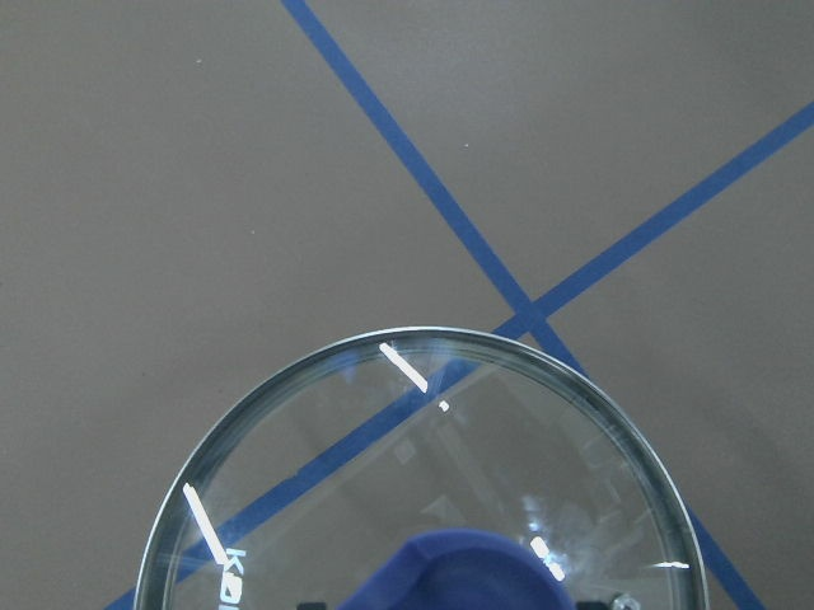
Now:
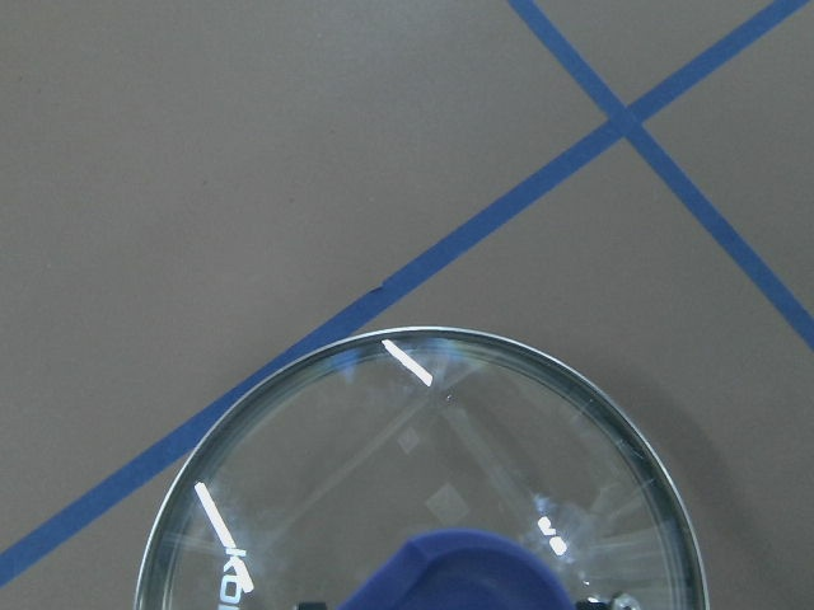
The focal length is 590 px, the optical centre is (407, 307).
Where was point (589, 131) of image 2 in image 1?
[496, 325]
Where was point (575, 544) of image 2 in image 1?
out of view
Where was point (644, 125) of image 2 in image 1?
[548, 320]
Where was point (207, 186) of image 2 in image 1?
[145, 377]
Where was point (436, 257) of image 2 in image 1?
[349, 447]
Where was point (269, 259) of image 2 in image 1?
[197, 448]
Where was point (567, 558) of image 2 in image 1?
out of view
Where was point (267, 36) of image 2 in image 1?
[205, 232]
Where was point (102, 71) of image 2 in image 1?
[55, 266]
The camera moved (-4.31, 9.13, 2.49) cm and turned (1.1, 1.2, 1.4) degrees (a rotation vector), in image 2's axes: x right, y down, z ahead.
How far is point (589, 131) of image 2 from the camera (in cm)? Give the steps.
Same point in image 1: (496, 325)
Lens distortion: small
Corrected for the turn = (496, 325) rotated by (-1.1, -1.2, -1.4) degrees = (484, 334)
Disparity in y = 334 - 131 = 203 px
Pixels from centre = 334 - 307 = 27 px
Depth = (focal length * move down - pixels from centre * move ahead) / disparity = (590 * 9.13 - 27 * 2.49) / 203 = (5386.7 - 67.23) / 203 = 5319.47 / 203 = 26.2 cm
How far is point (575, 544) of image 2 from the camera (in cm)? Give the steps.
Same point in image 1: out of view, so can't triangulate
Depth by eye: about 21.5 cm
